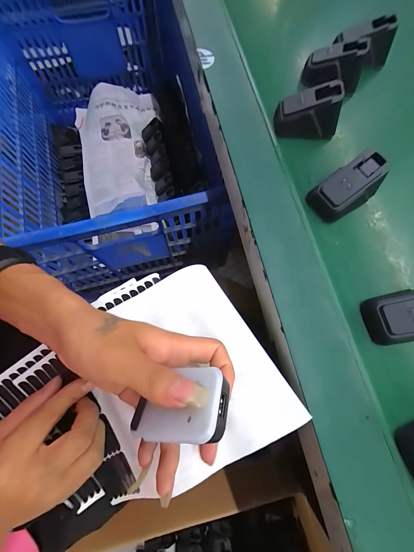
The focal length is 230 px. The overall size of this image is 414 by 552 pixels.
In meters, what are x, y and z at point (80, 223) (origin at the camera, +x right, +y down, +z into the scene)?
(-0.184, -0.076, 0.334)

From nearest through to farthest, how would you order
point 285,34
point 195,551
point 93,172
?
point 195,551 → point 93,172 → point 285,34

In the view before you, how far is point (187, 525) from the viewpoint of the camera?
1.386 ft

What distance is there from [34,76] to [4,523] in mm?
1021

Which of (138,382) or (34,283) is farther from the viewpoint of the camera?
(34,283)

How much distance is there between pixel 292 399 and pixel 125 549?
0.677m

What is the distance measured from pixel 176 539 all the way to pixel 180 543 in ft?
0.056

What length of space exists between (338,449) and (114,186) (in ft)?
2.216

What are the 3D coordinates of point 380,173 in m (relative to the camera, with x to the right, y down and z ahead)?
(0.161, -0.096, 0.214)

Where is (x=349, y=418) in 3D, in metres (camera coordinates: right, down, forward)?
(0.117, 0.117, 0.190)

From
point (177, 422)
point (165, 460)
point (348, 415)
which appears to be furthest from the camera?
point (348, 415)

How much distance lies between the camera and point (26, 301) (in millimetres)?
193

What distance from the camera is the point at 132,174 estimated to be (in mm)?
620

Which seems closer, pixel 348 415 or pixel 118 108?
pixel 348 415

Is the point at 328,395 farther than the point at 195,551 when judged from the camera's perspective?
No

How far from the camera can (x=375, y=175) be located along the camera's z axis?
21.5cm

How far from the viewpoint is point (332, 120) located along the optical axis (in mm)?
252

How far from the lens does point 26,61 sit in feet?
2.143

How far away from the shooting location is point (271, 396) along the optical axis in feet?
0.604

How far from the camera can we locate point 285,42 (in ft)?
2.760

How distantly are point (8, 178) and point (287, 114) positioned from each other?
0.552 m

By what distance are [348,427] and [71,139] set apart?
36.23 inches

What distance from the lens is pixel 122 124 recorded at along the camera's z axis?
2.117 ft
